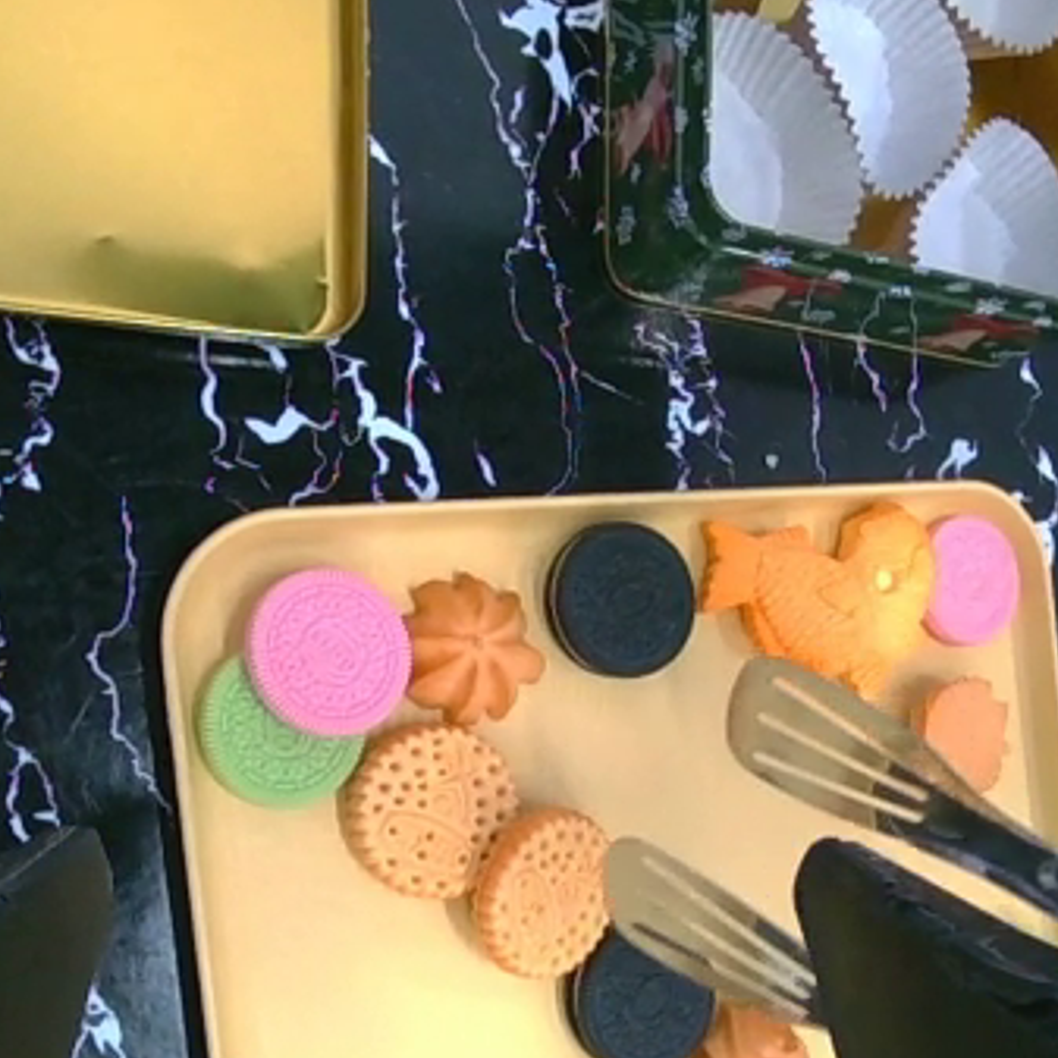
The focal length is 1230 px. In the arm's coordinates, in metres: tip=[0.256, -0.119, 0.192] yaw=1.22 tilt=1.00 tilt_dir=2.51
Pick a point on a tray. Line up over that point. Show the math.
Tray: at (64, 130)
Where the gripper would land: (182, 826)
Offset right in the image ≈ -0.035 m
Offset up in the image ≈ 0.175 m
Image right, in the arm's axes = (cos(yaw), sin(yaw)) = (cos(1.22), sin(1.22)) = (0.344, 0.939)
Image up, in the arm's axes = (-sin(yaw), cos(yaw)) = (-0.939, 0.344)
Move = offset right × image right + offset up × image up = -0.035 × (0.344, 0.939) + 0.175 × (-0.939, 0.344) = (-0.176, 0.027) m
Target = tip + move = (0.256, -0.119) + (-0.176, 0.027) = (0.080, -0.092) m
Length of the move = √((-0.176)² + 0.027²) = 0.178 m
Lined up before the move (within 0.02 m)? 0.178 ≥ 0.02, so no
